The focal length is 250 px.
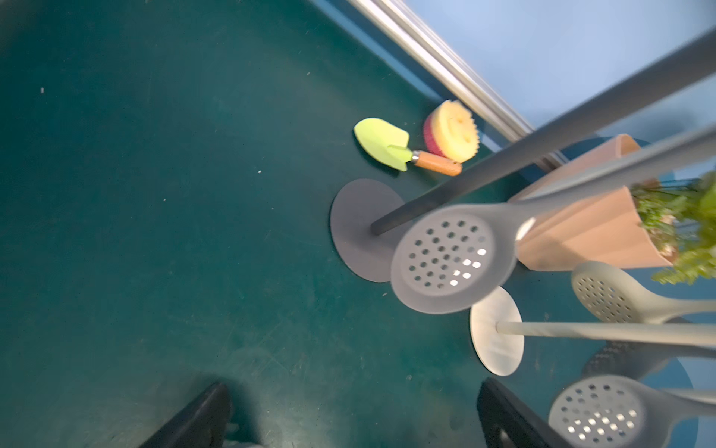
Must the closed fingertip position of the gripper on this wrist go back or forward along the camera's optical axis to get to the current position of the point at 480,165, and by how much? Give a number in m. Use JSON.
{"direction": "forward", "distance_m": 0.110}

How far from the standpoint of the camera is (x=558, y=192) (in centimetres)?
15.1

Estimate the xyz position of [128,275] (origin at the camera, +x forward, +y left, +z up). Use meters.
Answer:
(0.214, 0.192, -0.026)

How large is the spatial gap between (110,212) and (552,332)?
0.53 metres

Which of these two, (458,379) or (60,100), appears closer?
(60,100)

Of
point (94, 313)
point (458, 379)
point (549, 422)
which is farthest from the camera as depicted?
point (458, 379)

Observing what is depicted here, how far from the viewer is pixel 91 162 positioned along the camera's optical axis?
0.715 feet

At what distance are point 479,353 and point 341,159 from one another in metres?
0.34

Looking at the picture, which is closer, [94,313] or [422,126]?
[94,313]

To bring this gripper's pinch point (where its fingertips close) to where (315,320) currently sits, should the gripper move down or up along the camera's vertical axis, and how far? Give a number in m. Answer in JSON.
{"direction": "down", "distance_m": 0.031}

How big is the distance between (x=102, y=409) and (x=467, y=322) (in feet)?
1.39

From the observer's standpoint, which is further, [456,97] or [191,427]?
[456,97]

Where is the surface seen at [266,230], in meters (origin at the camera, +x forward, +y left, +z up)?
(0.276, 0.097, 0.012)

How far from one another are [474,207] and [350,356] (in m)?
0.20

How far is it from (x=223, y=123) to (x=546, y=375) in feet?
2.11

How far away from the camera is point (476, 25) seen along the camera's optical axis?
370 mm

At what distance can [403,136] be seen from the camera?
401 mm

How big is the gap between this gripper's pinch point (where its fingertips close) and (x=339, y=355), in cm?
20.3

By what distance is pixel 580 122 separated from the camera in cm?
14.9

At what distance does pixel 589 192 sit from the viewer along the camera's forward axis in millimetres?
139

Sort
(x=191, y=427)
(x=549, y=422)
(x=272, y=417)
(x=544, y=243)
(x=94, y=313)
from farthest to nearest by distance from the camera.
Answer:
(x=544, y=243)
(x=549, y=422)
(x=272, y=417)
(x=94, y=313)
(x=191, y=427)

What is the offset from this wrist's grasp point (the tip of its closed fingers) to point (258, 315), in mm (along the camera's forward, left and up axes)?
(160, 96, -19)

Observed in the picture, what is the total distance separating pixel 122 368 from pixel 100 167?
0.531 ft

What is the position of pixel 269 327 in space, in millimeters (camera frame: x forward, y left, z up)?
(257, 86, -82)

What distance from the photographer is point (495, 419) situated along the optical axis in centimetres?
8.1

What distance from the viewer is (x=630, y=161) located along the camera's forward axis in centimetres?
12.4

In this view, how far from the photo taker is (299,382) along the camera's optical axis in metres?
0.26
